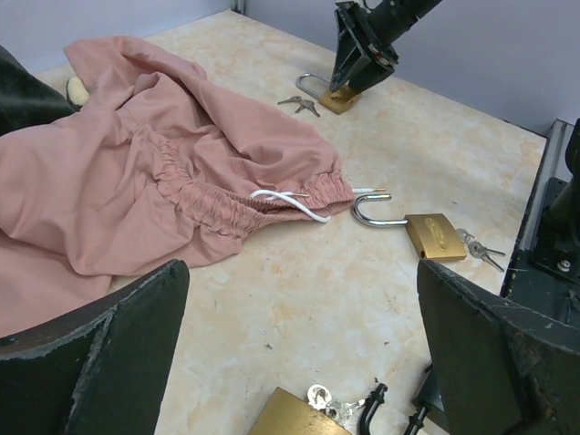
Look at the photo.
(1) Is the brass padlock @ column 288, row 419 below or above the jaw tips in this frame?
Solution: below
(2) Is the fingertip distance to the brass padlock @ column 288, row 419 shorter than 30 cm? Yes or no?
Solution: yes
